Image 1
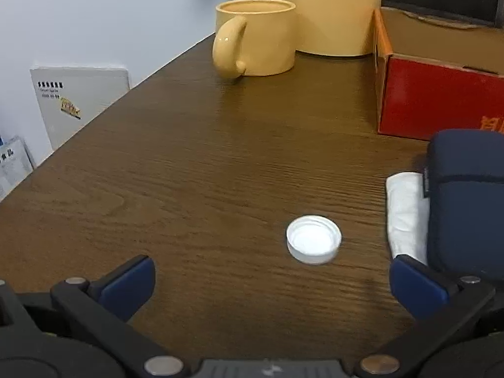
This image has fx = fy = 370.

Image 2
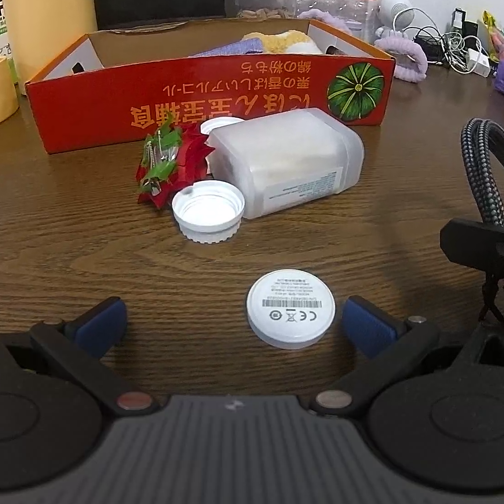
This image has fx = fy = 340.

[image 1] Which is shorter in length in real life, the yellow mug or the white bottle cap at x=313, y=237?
the white bottle cap
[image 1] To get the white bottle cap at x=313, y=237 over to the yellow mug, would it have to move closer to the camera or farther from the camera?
farther
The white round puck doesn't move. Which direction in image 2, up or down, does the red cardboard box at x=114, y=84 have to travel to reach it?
down
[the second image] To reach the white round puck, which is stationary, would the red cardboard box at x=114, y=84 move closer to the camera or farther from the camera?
closer
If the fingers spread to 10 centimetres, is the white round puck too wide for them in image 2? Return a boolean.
false
